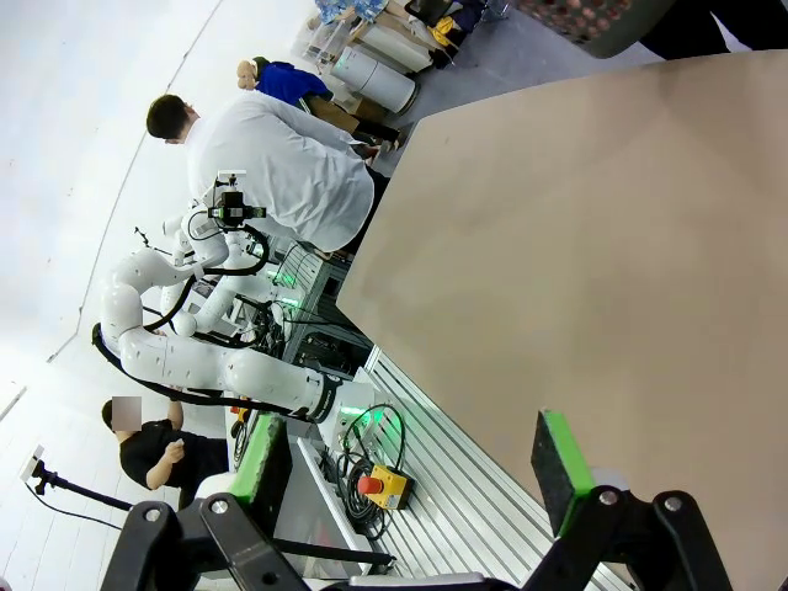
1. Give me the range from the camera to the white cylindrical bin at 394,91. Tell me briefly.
338.0 centimeters.
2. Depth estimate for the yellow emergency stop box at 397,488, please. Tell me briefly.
It's roughly 86.1 centimeters from the lens.
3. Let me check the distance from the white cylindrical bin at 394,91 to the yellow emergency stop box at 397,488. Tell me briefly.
Looks like 330.0 centimeters.
